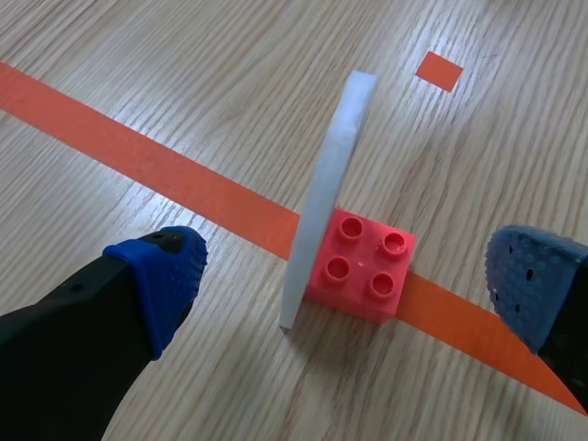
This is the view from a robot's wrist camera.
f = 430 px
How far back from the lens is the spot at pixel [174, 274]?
Approximately 106mm.

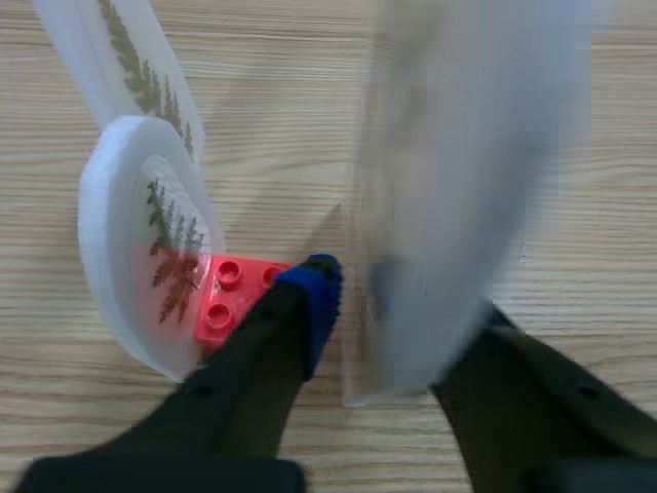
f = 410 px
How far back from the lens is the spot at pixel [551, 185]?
Approximately 199mm.

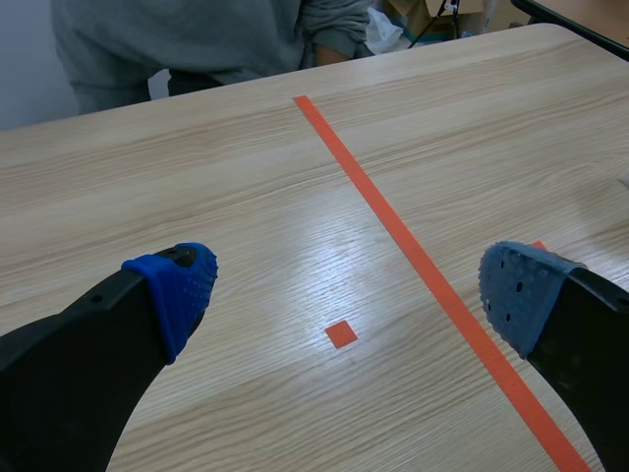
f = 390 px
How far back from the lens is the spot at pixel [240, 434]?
Approximately 267mm.

